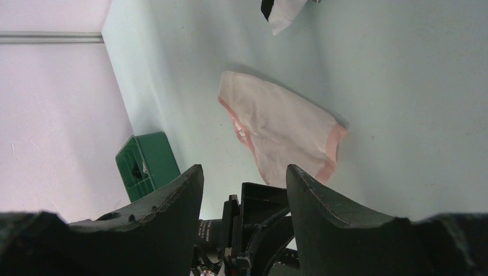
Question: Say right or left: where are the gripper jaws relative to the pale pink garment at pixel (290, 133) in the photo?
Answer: left

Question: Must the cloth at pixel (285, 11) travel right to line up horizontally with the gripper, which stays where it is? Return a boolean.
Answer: false

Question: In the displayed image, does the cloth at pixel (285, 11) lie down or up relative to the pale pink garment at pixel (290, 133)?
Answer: up

